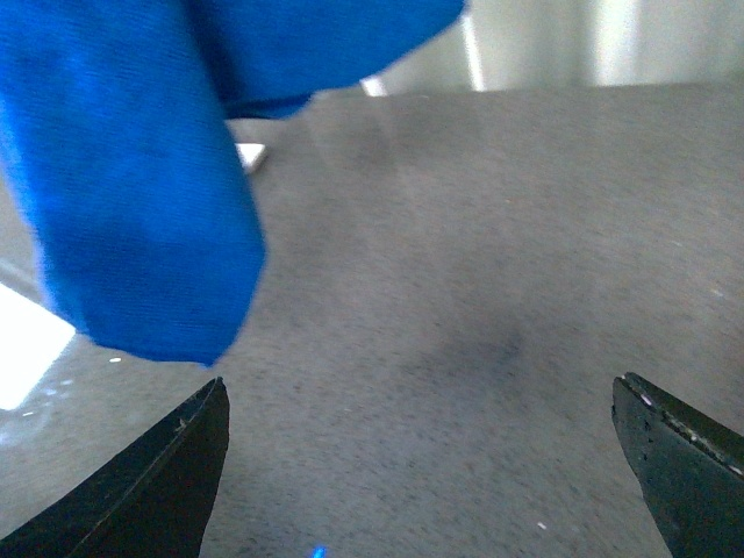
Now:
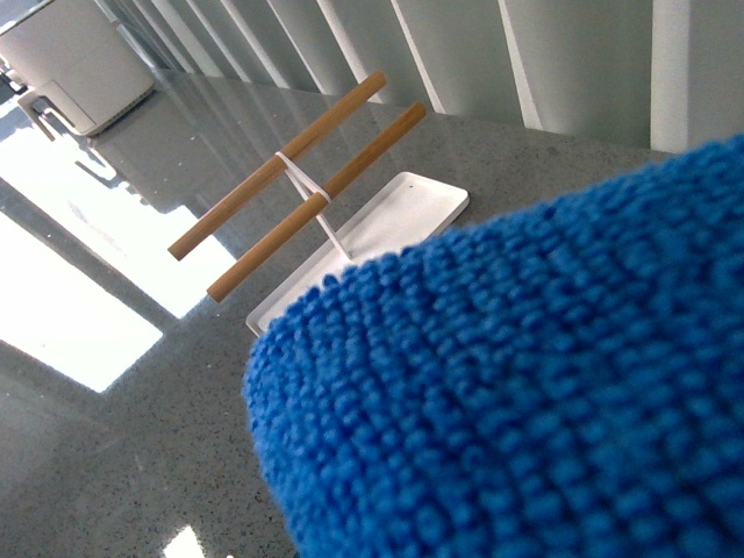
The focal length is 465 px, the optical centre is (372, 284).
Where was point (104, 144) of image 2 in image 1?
out of view
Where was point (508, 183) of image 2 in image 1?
[288, 134]
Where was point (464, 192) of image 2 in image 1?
[260, 146]
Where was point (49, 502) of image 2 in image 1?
out of view
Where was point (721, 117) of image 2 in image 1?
[392, 70]
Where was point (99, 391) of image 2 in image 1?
out of view
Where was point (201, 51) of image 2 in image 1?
out of view
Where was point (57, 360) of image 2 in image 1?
out of view
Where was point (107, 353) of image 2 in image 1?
out of view
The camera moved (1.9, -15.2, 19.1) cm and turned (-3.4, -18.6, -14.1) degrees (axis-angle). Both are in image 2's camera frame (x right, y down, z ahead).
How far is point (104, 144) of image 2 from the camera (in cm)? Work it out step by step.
In image 1: out of view, so can't triangulate
Depth ~ 129.9 cm
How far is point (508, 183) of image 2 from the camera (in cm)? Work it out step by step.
In image 1: (288, 134)
Lens distortion: small
Without the rotation = (288, 134) rotated by (3.4, 18.6, 14.1) degrees = (483, 104)
Disparity in y = 104 - 183 = -79 px
Pixels from centre = 104 - 284 = -180 px
Depth = (focal length * move down - pixels from centre * move ahead) / disparity = (465 * (-15.2) - (-180) * 19.1) / (-79) = (-7068 - (-3438)) / (-79) = -3630 / (-79) = 45.9 cm
